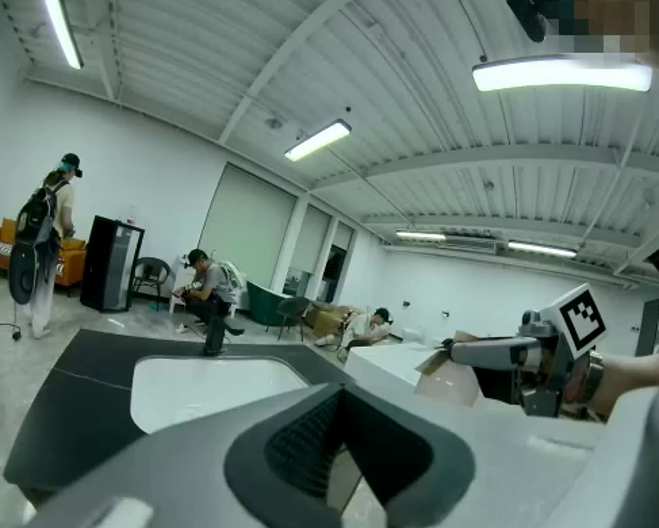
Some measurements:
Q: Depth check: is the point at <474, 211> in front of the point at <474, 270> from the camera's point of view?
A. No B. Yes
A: B
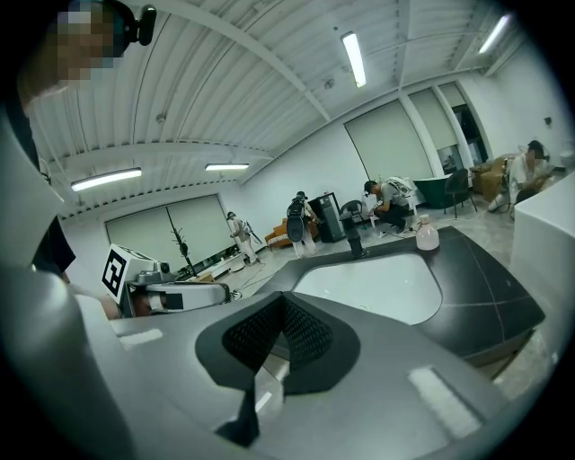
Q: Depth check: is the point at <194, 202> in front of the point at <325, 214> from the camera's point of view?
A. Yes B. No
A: B
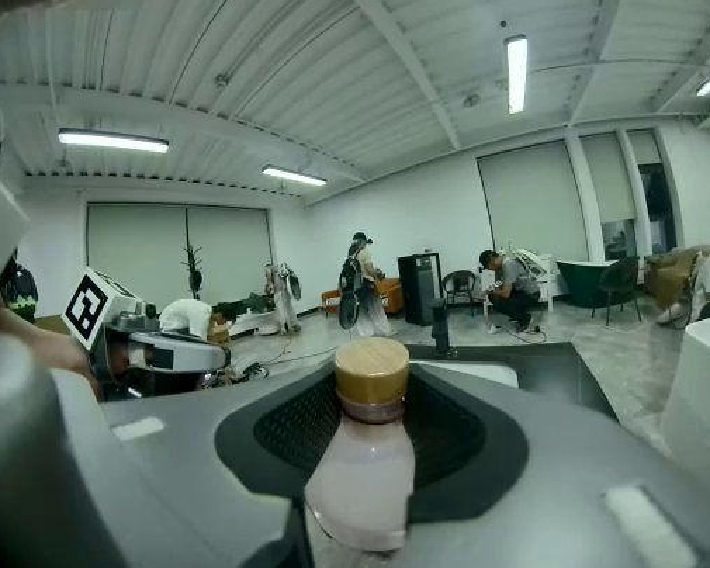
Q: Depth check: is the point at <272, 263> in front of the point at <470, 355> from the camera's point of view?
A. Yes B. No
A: B
